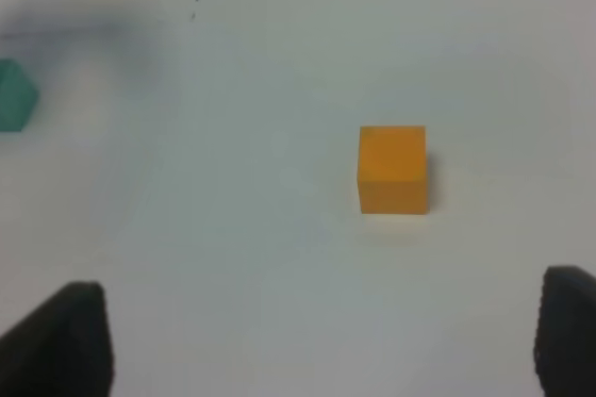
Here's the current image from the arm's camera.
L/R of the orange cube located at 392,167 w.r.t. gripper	right
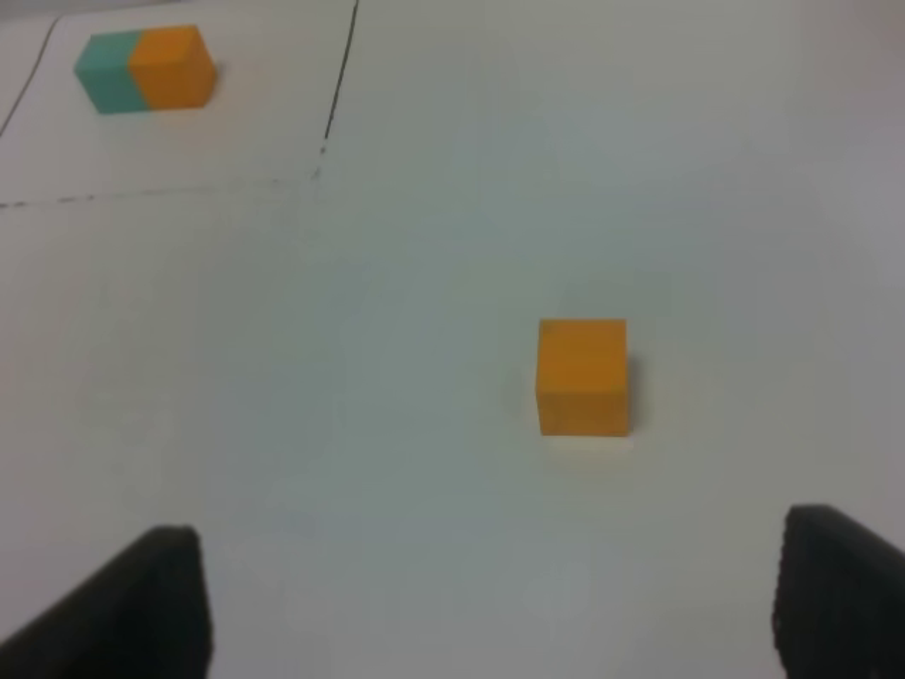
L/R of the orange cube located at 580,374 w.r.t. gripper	right
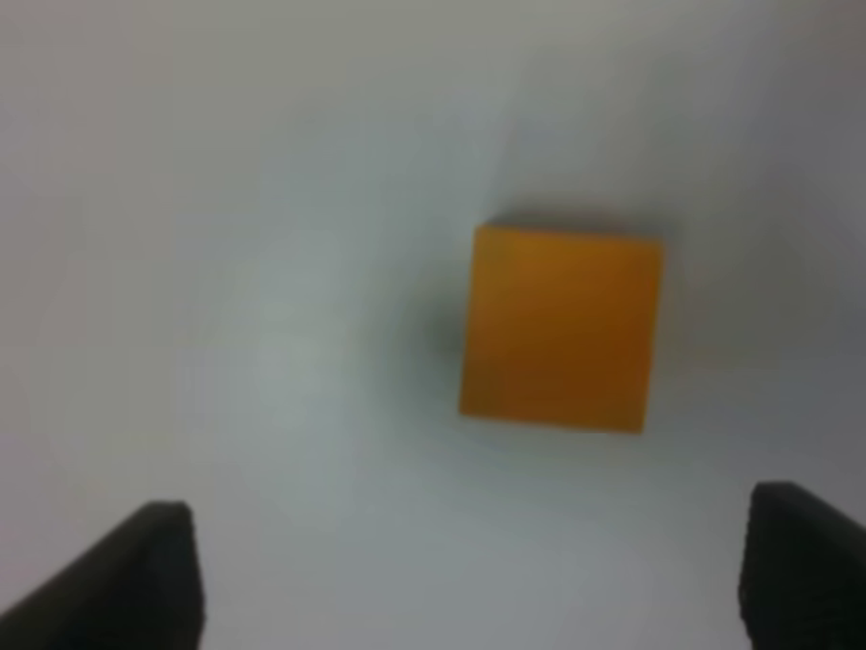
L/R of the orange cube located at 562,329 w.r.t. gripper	right
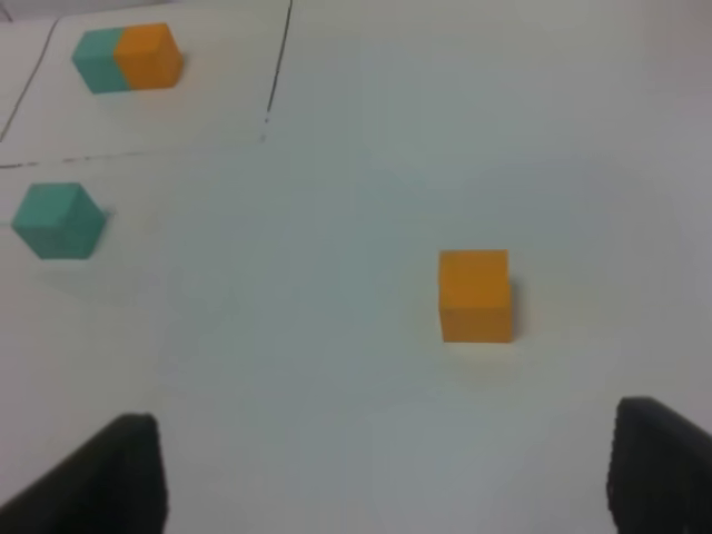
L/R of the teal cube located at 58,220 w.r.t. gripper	left
